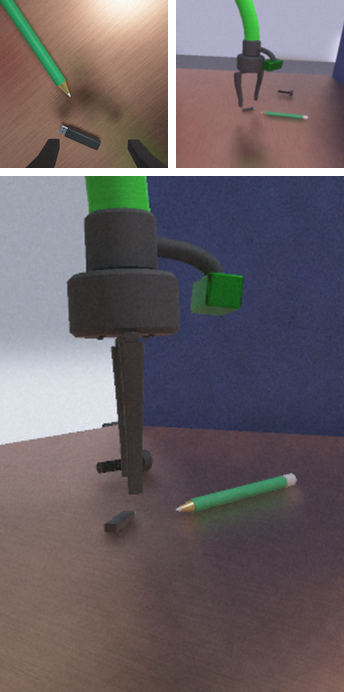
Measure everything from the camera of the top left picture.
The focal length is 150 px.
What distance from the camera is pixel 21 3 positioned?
142 millimetres

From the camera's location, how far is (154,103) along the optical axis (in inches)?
6.25

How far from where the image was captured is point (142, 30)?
0.148 metres

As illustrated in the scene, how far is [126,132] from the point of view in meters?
0.163

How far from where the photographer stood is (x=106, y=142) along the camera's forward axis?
16.4cm

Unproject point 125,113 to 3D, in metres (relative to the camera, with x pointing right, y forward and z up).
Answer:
(0.043, 0.160, -0.031)

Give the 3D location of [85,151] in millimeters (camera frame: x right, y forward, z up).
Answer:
(2, 165, -74)

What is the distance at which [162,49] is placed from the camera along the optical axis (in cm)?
15.1

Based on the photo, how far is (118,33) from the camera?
14.8cm

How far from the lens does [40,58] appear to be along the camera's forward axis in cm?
13.9

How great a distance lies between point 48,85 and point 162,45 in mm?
121

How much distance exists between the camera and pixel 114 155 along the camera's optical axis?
0.544 ft

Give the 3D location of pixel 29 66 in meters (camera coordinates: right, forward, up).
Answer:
(-0.054, 0.150, 0.017)
